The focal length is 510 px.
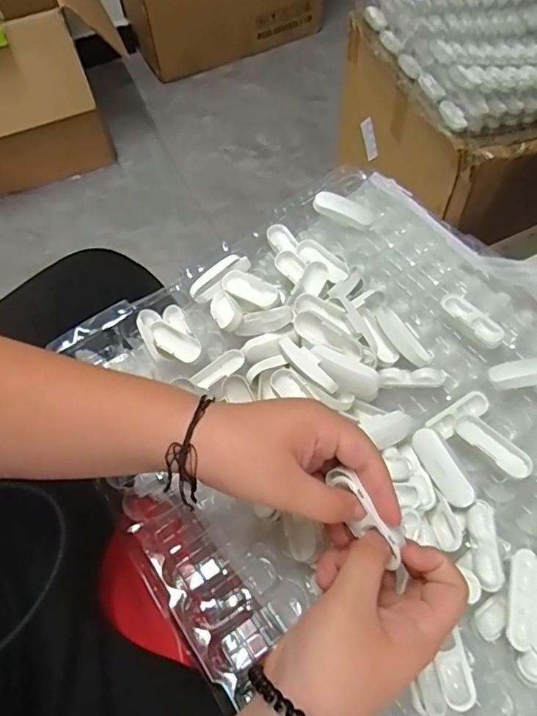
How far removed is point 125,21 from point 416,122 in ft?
4.748

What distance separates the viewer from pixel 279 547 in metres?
0.399

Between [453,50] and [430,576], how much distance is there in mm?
826

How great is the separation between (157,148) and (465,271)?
1360 millimetres

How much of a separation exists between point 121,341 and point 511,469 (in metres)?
0.362

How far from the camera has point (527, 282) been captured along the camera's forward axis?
0.491m

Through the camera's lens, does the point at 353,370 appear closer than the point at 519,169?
Yes

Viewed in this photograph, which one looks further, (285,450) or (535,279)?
(535,279)

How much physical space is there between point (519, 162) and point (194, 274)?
59.3 cm

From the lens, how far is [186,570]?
1.293ft

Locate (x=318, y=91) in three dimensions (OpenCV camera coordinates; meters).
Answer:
(0.167, -0.886, 1.703)

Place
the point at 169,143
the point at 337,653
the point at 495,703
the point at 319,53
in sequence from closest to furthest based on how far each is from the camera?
the point at 337,653 < the point at 495,703 < the point at 169,143 < the point at 319,53

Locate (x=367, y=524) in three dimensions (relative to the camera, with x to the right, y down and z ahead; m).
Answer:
(0.061, 0.103, 0.317)

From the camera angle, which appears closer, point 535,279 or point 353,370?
point 353,370

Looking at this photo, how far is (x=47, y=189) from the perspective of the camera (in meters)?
1.545

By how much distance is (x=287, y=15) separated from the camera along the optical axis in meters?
1.738

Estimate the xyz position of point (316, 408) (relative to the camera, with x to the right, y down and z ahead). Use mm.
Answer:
(29, 30, 304)

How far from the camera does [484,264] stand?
1.683 ft

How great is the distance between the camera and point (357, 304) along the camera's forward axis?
48.5 cm

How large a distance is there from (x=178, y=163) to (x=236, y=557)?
1.403 m

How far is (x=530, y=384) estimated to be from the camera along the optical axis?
0.434 m

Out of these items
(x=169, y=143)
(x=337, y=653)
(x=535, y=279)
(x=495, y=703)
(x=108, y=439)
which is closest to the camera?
(x=337, y=653)

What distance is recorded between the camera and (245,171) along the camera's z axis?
1512 millimetres
